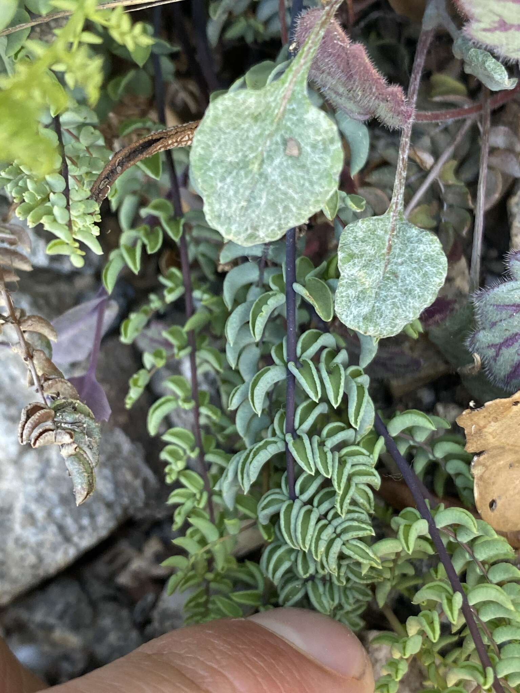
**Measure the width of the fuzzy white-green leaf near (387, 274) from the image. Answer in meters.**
0.015 meters

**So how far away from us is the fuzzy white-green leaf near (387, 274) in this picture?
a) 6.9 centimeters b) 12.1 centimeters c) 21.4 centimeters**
b

